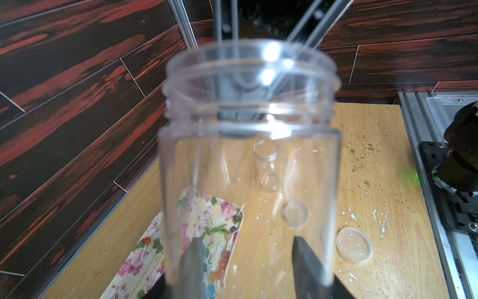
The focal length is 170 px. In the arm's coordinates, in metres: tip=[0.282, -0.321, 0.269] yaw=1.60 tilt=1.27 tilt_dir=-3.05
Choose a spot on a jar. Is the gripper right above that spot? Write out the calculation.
Jar: at (248, 155)
Going straight down, the gripper lands at: (245, 246)
Error right in the picture: about 0.011 m
Error up in the picture: about 0.024 m
Picture right, in the arm's axes = (cos(yaw), sin(yaw)) = (cos(1.60), sin(1.60)) = (-0.029, 1.000)
Picture up, in the arm's axes = (-sin(yaw), cos(yaw)) = (-1.000, -0.029)
Move = error right * picture right + error up * picture up = 0.011 * (-0.029, 1.000) + 0.024 * (-1.000, -0.029) = (-0.024, 0.010) m
Goal = tip + move = (0.282, -0.321) + (-0.024, 0.010) = (0.258, -0.311) m
Length of the move = sqrt((-0.024)^2 + 0.010^2) = 0.026 m
Lined up (within 0.02 m)? 0.026 >= 0.02, so no
